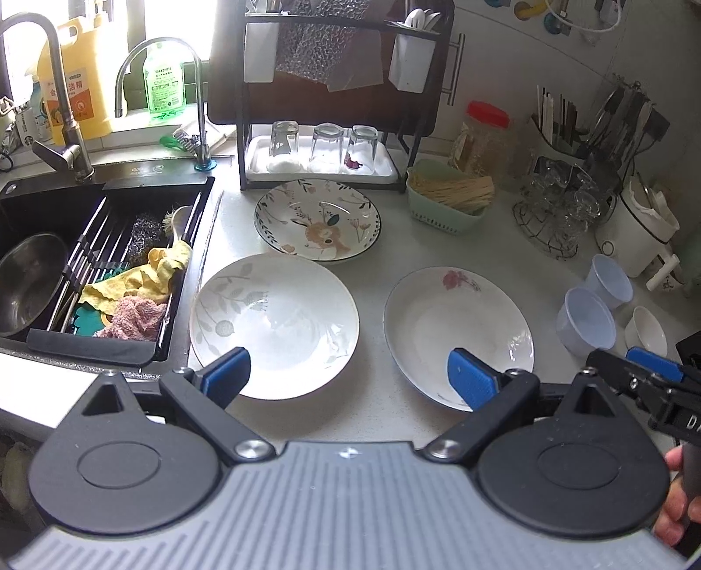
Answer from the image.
Where in the image can you see the deer plate? If something is missing from the image, reply "null". -> 318,222
From the camera, how far is pixel 341,483? -> 0.050 m
For pixel 614,134 and pixel 253,354, whose distance to the camera is larger? -> pixel 614,134
Point to a leaf plate. If something is missing from the image, reply "null". -> 274,327
Can you see a rose plate? -> yes
